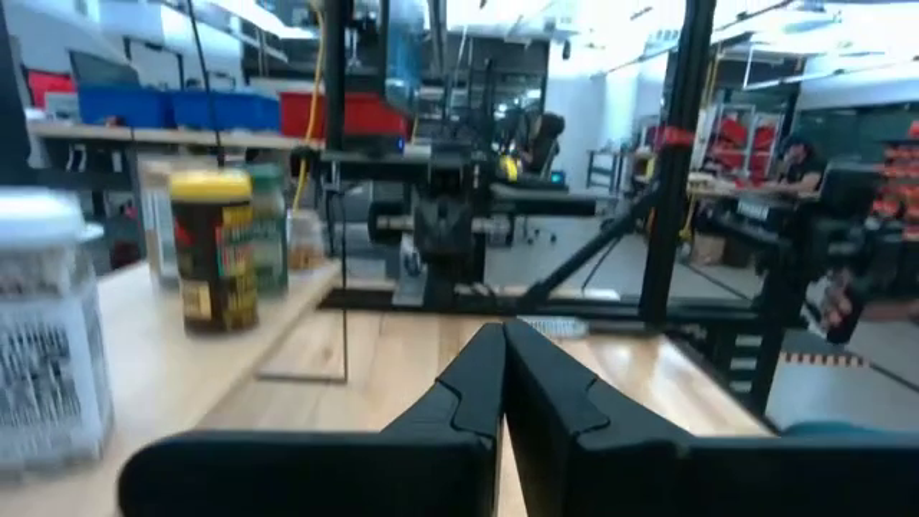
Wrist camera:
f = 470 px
Query: If this photo were turned upside down, which would then appear lower in it: the white cap @ (x=43, y=221) or the white-capped jar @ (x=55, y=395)? Return JSON.
Result: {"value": "the white cap"}
Query: If a marble started at the white-capped jar and rolled straight toward the right edge of the photo, would it cross the photo's centre line? Return JSON.
Result: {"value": "yes"}
Query: Does the white-capped jar fall inside the left half of the frame? Return JSON.
Result: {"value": "yes"}
